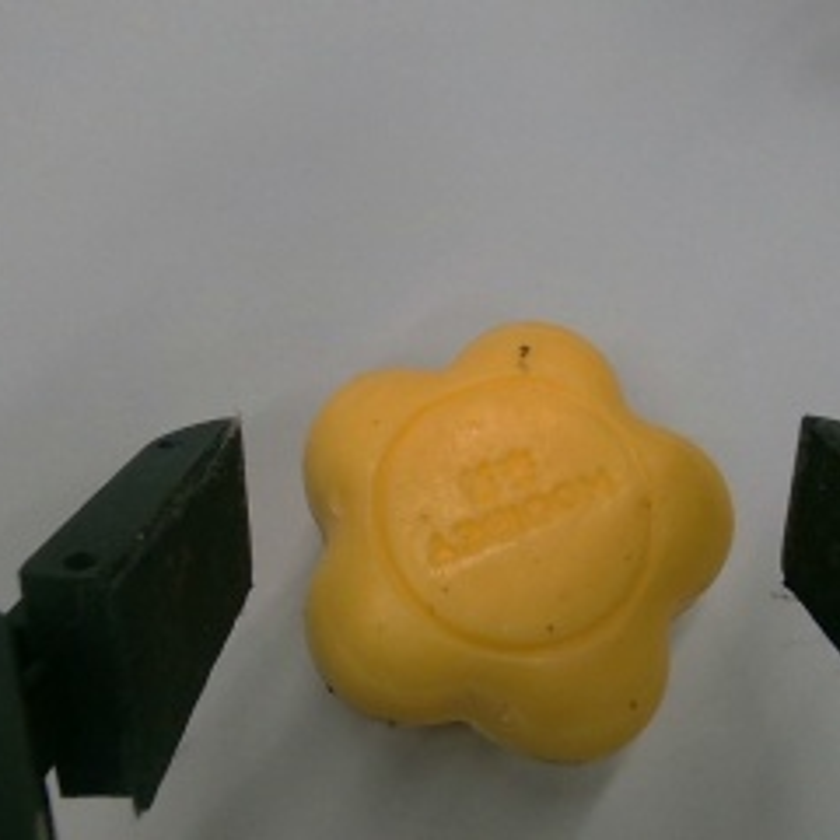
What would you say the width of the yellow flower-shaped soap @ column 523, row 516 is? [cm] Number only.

6.0

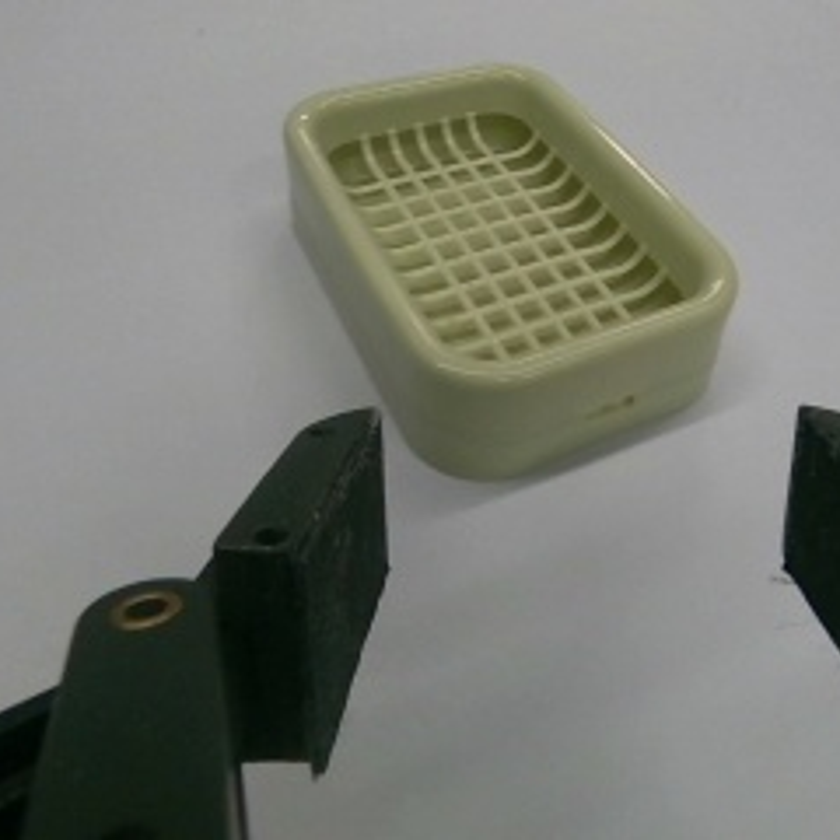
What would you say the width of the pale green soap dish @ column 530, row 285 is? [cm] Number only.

8.8

